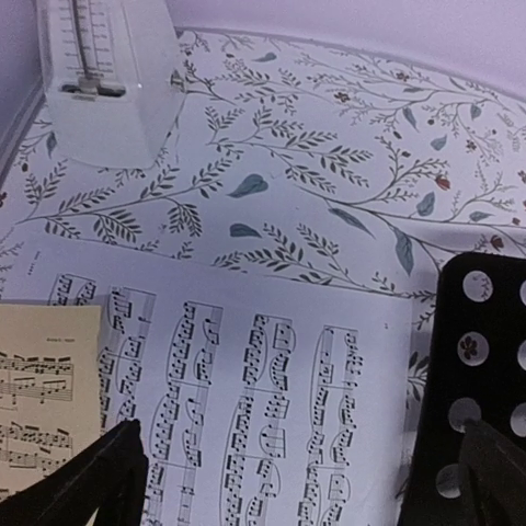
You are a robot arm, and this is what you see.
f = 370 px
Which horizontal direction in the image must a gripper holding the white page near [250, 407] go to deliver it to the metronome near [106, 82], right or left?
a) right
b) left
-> b)
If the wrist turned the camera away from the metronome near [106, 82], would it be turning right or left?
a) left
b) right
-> b)
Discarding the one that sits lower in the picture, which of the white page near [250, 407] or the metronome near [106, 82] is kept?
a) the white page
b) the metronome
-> b)
